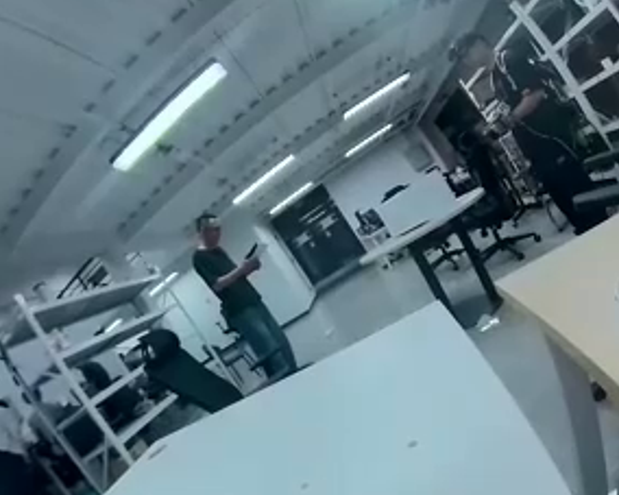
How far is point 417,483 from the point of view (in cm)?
20.5

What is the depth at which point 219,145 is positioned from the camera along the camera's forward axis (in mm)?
4125

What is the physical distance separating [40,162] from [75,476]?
121.18 inches

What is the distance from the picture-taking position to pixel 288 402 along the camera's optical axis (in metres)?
0.517

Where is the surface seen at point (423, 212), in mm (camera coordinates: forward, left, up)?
(2199, -726, 238)

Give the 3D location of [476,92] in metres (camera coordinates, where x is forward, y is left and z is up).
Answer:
(4.560, -2.289, 2.197)

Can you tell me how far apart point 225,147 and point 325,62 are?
154.9cm

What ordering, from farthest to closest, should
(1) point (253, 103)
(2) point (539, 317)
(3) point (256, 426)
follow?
(1) point (253, 103)
(3) point (256, 426)
(2) point (539, 317)

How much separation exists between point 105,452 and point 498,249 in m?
3.950

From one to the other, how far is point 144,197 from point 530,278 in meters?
4.473

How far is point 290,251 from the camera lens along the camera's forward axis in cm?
529.5

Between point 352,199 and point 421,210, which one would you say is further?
point 352,199

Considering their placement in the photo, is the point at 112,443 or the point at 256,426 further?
the point at 112,443

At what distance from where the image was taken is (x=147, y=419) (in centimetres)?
216.4

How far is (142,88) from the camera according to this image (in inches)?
89.72

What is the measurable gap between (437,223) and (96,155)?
2.874 m

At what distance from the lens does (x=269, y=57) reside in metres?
3.411

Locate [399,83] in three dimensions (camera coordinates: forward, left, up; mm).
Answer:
(5328, -1436, 2579)

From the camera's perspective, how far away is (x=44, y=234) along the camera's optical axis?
3020 millimetres

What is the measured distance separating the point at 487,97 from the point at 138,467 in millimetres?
5559

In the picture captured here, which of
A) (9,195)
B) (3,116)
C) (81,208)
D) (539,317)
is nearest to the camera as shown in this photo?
(539,317)

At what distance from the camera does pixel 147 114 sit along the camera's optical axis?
281.4 cm

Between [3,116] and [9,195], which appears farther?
[9,195]
